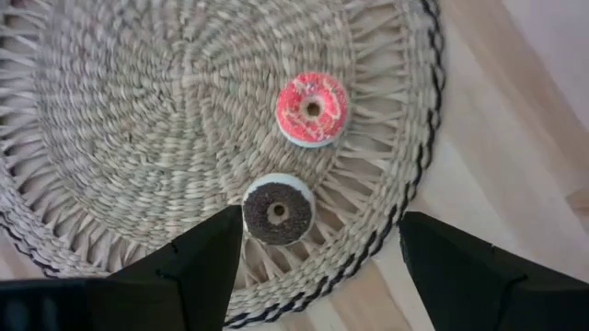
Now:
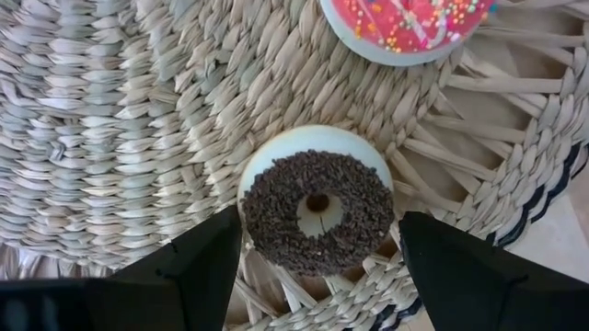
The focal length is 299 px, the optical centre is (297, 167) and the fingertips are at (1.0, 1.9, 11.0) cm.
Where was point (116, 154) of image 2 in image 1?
[185, 189]
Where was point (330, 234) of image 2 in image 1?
[282, 223]
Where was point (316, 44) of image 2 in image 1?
[278, 139]
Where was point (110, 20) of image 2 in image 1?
[191, 129]
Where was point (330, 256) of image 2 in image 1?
[281, 232]
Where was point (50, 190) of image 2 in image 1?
[150, 207]
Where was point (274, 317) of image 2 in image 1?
[260, 283]
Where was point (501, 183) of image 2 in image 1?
[372, 203]
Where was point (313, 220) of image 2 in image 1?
[277, 218]
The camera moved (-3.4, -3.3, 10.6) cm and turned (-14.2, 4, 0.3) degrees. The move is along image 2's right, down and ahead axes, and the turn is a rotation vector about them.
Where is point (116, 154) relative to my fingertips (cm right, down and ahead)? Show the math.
Same point in image 1: (185, 189)
Lens distortion: small
Without the rotation = (185, 189) rotated by (14.2, -4, -0.3) degrees = (159, 115)
Parallax in x = 159 − 116 = 43 px
Pixels from centre = 159 − 297 = -138 px
Depth = (focal length × move right − pixels from centre × move ahead) ÷ parallax = (299 × (-3.4) − (-138) × 10.6) ÷ 43 = (-1016.6 − (-1462.8)) ÷ 43 = 446.2 ÷ 43 = 10.4 cm
Right of the camera = (x − centre x) × depth ÷ focal length = (116 − 297) × 10.4 ÷ 299 = -6.3 cm
Down from the camera = (y − centre y) × depth ÷ focal length = (154 − 167) × 10.4 ÷ 299 = -0.5 cm
From the fingertips = (right, down, depth) − fingertips = (-6.3, -0.5, 10.4) − (1.0, 1.9, 11.0) = (-7.3, -2.4, -0.6) cm
Is that point where the fingertips would close? no
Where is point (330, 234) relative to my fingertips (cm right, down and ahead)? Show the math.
Same point in image 1: (282, 223)
Lens distortion: small
Without the rotation = (282, 223) rotated by (14.2, -4, -0.3) degrees = (261, 148)
Parallax in y = 148 − 234 = -86 px
Pixels from centre = 148 − 167 = -19 px
Depth = (focal length × move down − pixels from centre × move ahead) ÷ parallax = (299 × (-3.3) − (-19) × 10.6) ÷ (-86) = (-986.7 − (-201.4)) ÷ (-86) = -785.3 ÷ (-86) = 9.1 cm
Right of the camera = (x − centre x) × depth ÷ focal length = (330 − 297) × 9.1 ÷ 299 = 1.0 cm
Down from the camera = (y − centre y) × depth ÷ focal length = (234 − 167) × 9.1 ÷ 299 = 2.0 cm
From the fingertips = (right, down, depth) − fingertips = (1.0, 2.0, 9.1) − (1.0, 1.9, 11.0) = (0.0, 0.1, -1.9) cm
Is that point where the fingertips would close? yes
